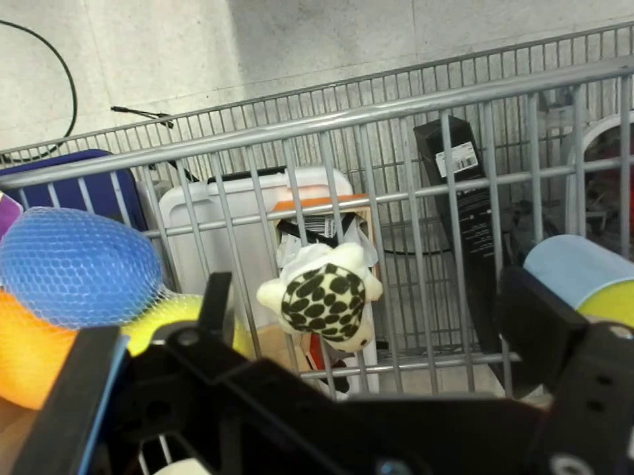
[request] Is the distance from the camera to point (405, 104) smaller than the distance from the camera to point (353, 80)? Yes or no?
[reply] yes
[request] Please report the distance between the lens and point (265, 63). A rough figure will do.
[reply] approx. 91 cm
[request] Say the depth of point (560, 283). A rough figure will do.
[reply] approx. 22 cm
